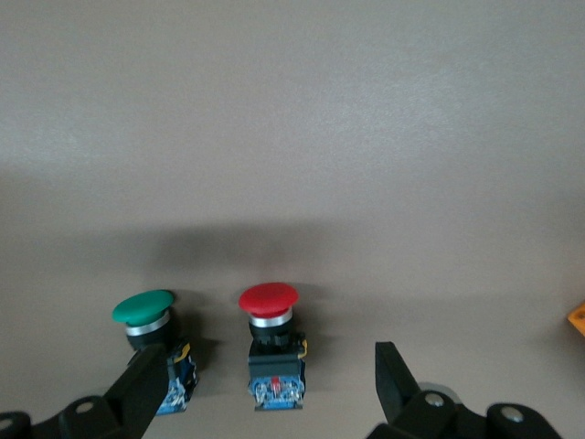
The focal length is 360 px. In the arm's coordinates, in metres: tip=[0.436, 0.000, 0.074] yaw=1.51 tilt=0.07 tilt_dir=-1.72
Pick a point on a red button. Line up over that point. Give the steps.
Red button: at (272, 344)
Where the gripper would land: (282, 308)
Error right in the image ≈ -0.006 m
Error up in the image ≈ -0.026 m
Image right, in the arm's axes = (cos(yaw), sin(yaw)) = (cos(1.51), sin(1.51)) = (0.061, 0.998)
Image up, in the arm's axes = (-sin(yaw), cos(yaw)) = (-0.998, 0.061)
Move = error right × image right + error up × image up = -0.006 × (0.061, 0.998) + (-0.026) × (-0.998, 0.061) = (0.026, -0.008) m
New position = tip + move = (0.436, 0.000) + (0.026, -0.008) = (0.462, -0.008) m
Distance to move = √(0.026² + (-0.008)²) = 0.027 m
Lined up already (within 0.02 m)? 0.027 ≥ 0.02, so no
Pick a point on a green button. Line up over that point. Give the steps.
Green button: at (146, 325)
Where the gripper would land: (282, 308)
Error right in the image ≈ -0.088 m
Error up in the image ≈ -0.014 m
Image right, in the arm's axes = (cos(yaw), sin(yaw)) = (cos(1.51), sin(1.51)) = (0.061, 0.998)
Image up, in the arm's axes = (-sin(yaw), cos(yaw)) = (-0.998, 0.061)
Move = error right × image right + error up × image up = -0.088 × (0.061, 0.998) + (-0.014) × (-0.998, 0.061) = (0.009, -0.089) m
New position = tip + move = (0.436, 0.000) + (0.009, -0.089) = (0.445, -0.089) m
Distance to move = √(0.009² + (-0.089)²) = 0.089 m
Lined up already (within 0.02 m)? 0.089 ≥ 0.02, so no
